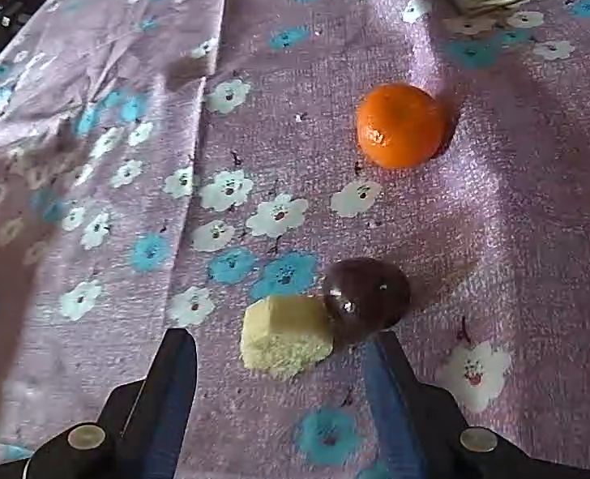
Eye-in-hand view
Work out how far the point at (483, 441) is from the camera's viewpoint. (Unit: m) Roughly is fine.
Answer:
0.08 m
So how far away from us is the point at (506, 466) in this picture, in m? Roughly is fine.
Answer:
0.07 m
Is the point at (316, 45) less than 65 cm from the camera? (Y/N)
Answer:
Y
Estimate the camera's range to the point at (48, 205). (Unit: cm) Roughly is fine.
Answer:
28 cm
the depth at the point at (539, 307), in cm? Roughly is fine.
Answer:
14 cm
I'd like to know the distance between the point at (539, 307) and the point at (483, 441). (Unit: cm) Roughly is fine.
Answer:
8 cm
